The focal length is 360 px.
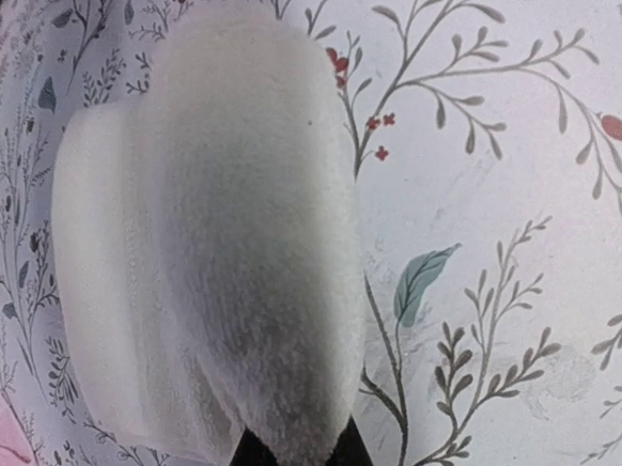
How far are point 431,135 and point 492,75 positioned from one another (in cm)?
2.7

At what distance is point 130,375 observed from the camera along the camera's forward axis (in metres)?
0.133

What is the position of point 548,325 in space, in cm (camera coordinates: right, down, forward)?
(6.6, 2.5, 8.4)

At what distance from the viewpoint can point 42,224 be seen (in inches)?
6.56

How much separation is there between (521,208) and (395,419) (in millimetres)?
71

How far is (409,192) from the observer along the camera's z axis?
9.9 centimetres

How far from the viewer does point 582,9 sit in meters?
0.078

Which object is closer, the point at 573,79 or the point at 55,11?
the point at 573,79

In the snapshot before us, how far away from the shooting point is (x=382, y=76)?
0.102 meters

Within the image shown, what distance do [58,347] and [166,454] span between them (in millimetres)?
88

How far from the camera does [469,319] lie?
0.303 ft

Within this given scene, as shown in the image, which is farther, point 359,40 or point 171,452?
point 171,452

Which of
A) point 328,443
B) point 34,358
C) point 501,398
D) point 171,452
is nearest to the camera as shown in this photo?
point 328,443

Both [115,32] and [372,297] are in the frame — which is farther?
[115,32]

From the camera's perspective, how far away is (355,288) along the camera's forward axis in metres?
0.103

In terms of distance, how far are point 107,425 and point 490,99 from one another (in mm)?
209

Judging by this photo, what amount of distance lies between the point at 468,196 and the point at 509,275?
24mm

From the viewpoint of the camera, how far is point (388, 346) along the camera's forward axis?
0.100 m

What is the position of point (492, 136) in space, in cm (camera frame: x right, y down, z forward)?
(5.1, -2.7, 9.1)

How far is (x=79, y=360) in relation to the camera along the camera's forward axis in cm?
14.3

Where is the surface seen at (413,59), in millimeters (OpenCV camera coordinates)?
(31, -52, 99)

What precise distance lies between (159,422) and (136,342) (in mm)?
36

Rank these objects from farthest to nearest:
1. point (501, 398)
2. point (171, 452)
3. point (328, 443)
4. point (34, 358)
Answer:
point (34, 358)
point (171, 452)
point (501, 398)
point (328, 443)
